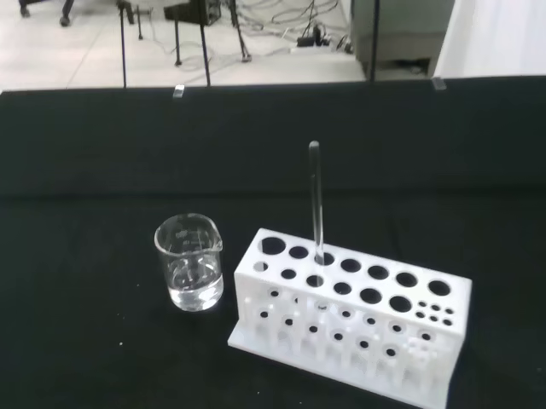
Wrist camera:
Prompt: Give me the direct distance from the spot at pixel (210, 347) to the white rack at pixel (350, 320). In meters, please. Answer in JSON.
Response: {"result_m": 0.160}

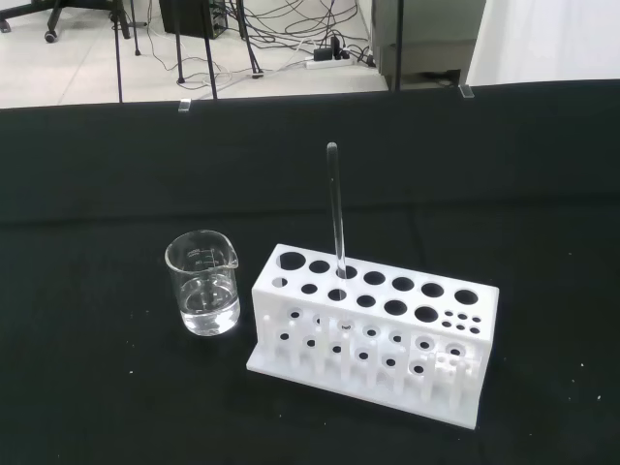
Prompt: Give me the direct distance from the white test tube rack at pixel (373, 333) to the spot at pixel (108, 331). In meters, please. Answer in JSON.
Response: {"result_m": 0.297}

